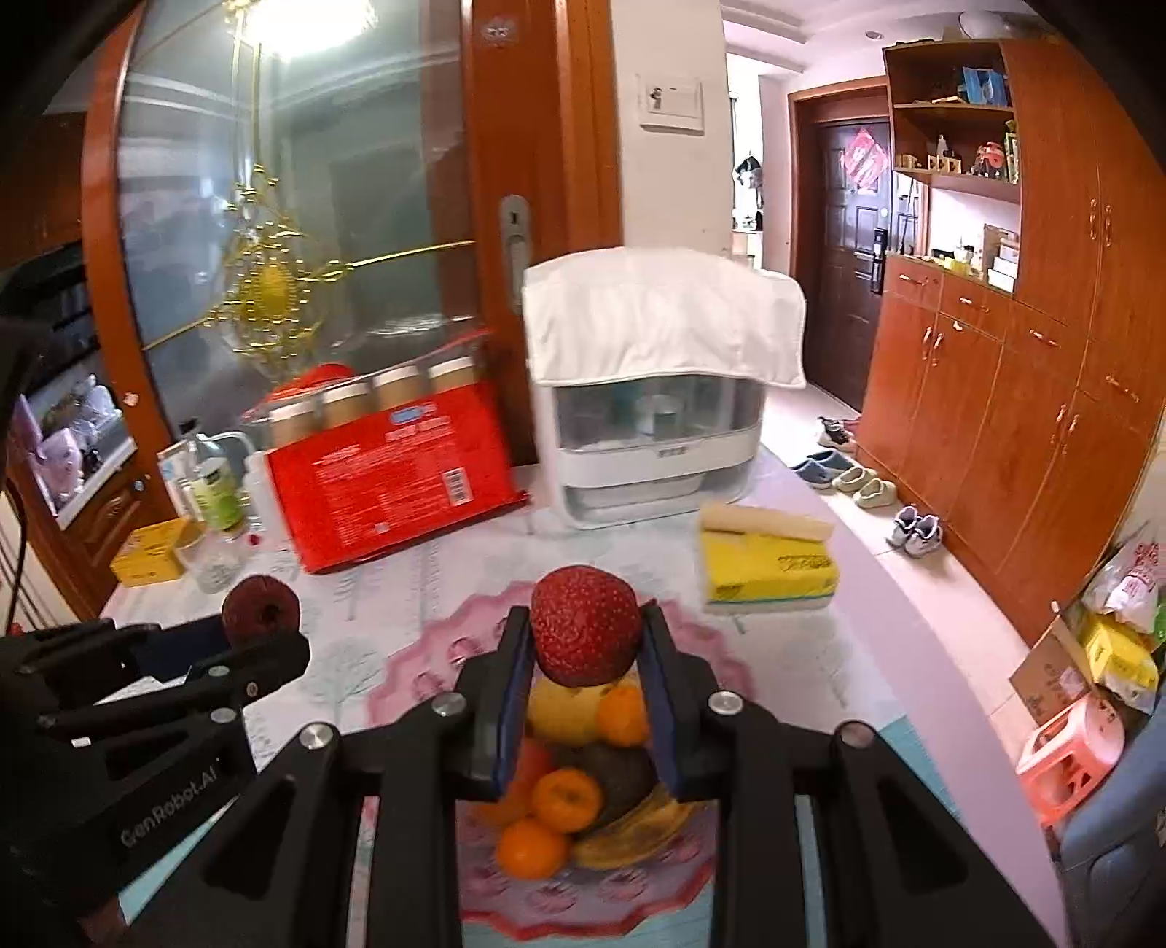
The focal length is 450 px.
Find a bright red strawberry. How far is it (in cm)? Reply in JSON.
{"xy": [584, 613], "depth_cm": 10.8}
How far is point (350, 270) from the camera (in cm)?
48.7
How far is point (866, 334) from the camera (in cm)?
221.6
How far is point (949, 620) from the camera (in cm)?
114.1
